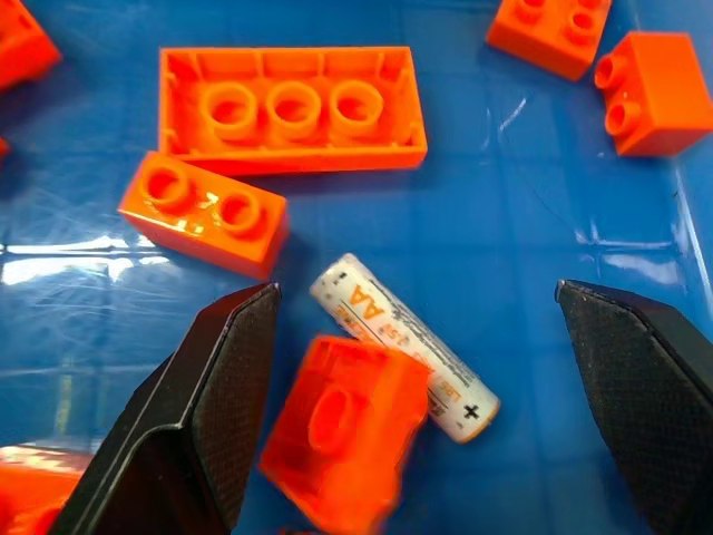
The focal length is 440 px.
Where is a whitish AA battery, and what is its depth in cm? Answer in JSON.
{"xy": [419, 343], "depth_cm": 10.3}
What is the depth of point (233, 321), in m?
0.075
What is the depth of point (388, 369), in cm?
8.9
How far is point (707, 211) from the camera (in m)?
0.130
